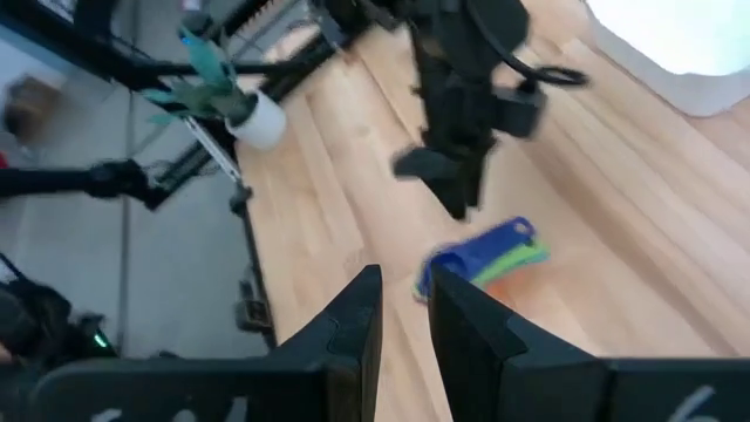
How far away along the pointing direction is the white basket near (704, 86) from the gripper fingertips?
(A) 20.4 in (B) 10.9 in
B

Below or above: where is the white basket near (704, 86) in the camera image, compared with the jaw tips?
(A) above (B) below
A

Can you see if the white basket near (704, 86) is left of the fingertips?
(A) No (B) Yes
A

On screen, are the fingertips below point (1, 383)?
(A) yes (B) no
B

